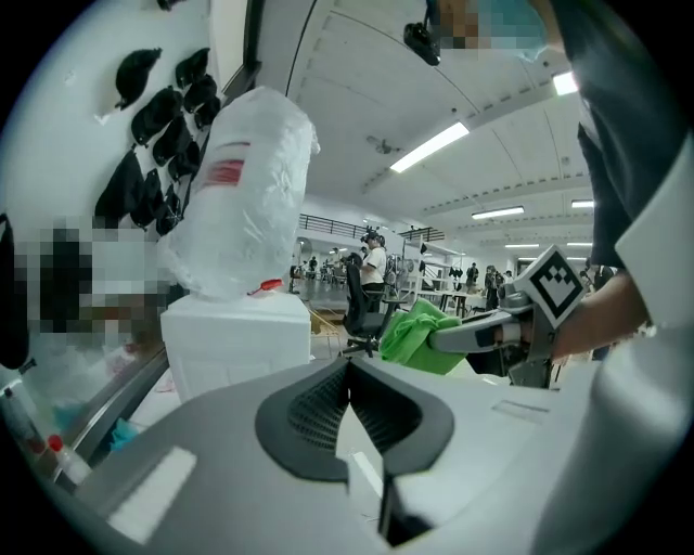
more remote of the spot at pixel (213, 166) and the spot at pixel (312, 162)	spot at pixel (312, 162)
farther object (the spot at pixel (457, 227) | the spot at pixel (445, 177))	spot at pixel (457, 227)
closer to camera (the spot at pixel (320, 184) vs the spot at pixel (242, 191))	spot at pixel (242, 191)
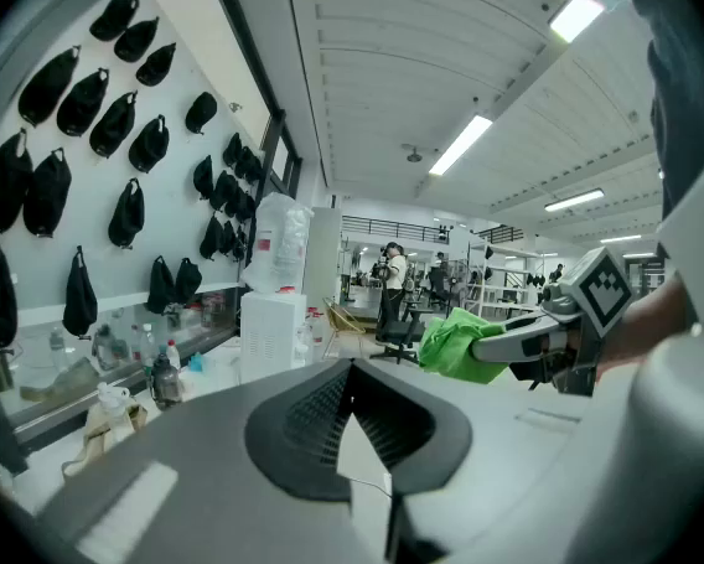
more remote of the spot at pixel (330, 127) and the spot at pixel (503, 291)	spot at pixel (503, 291)
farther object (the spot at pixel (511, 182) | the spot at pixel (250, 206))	spot at pixel (511, 182)
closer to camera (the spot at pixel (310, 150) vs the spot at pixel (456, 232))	spot at pixel (310, 150)
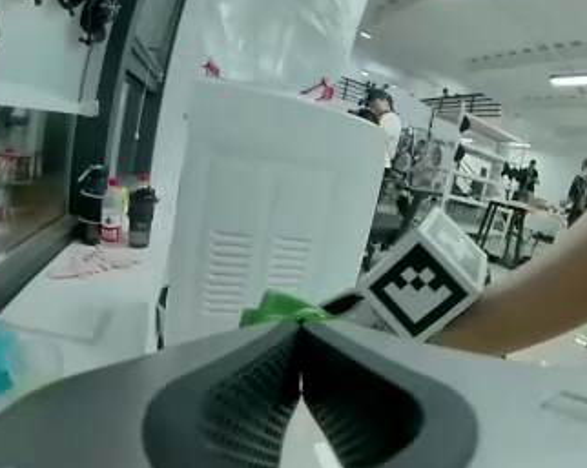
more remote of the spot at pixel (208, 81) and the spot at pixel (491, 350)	spot at pixel (208, 81)
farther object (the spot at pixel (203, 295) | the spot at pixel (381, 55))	spot at pixel (381, 55)
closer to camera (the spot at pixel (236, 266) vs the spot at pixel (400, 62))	spot at pixel (236, 266)
